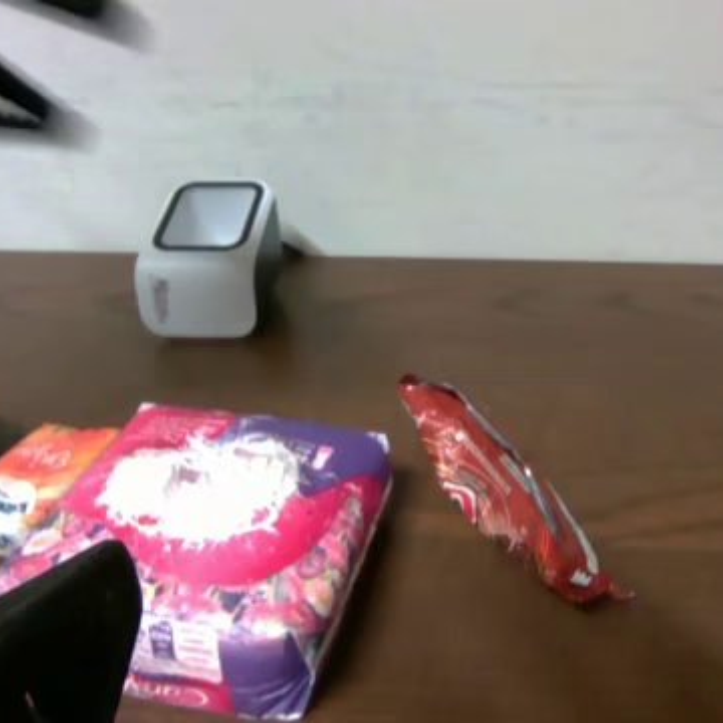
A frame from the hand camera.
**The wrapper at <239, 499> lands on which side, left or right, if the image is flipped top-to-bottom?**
left

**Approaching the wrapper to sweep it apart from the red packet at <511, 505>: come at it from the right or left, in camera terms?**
right

